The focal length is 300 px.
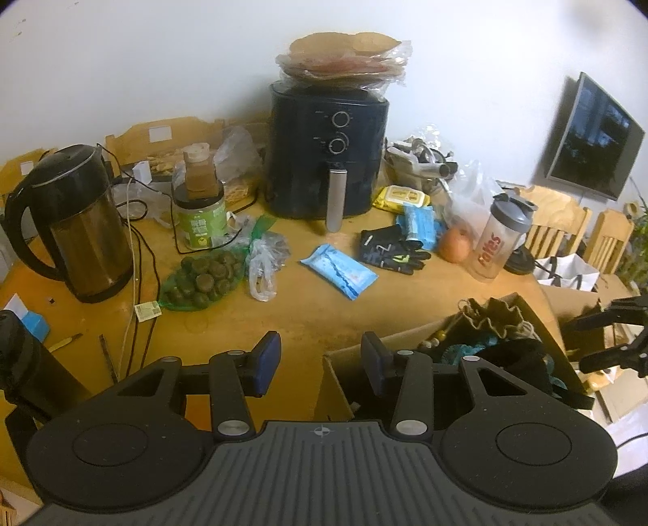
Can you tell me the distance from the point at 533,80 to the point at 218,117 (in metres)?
1.14

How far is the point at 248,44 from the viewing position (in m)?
0.63

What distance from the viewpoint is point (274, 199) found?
0.62 meters

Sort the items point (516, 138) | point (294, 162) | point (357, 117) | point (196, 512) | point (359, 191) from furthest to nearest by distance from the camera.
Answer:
1. point (516, 138)
2. point (359, 191)
3. point (294, 162)
4. point (357, 117)
5. point (196, 512)

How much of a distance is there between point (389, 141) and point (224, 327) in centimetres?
78.3

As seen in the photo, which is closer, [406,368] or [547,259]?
[406,368]

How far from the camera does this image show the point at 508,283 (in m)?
0.57

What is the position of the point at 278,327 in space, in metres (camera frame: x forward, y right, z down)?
(0.441, -0.065, 0.089)

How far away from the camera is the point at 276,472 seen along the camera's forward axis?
0.04m

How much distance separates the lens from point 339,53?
0.39 meters

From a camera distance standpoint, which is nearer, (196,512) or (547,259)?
(196,512)

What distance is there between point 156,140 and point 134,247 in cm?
40.9

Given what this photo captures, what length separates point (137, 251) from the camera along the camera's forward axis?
20.63 inches

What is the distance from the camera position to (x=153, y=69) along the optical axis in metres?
0.61

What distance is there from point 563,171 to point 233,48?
136.7cm

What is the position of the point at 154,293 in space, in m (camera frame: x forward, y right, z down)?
(0.456, -0.285, 0.043)

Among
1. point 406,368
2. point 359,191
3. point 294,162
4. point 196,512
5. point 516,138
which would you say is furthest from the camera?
point 516,138

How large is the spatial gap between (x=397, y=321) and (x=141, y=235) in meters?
0.54

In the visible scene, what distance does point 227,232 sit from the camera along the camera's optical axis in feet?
1.82

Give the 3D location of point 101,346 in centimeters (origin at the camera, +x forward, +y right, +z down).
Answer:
(36.5, -34.2, 12.1)

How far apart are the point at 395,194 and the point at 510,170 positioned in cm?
74.7

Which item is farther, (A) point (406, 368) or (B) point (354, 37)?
(B) point (354, 37)

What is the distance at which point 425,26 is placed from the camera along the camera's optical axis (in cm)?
64.4
